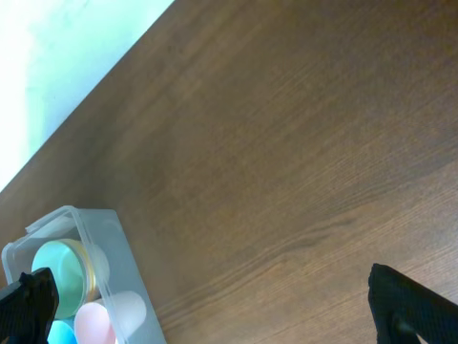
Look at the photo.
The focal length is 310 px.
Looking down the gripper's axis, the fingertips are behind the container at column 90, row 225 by 30.4 cm.
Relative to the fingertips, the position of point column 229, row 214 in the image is higher.
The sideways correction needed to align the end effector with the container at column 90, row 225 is 17.0 cm left.
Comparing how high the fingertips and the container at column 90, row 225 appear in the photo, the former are lower.
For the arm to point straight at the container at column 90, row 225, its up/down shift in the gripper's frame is 18.9 cm down.
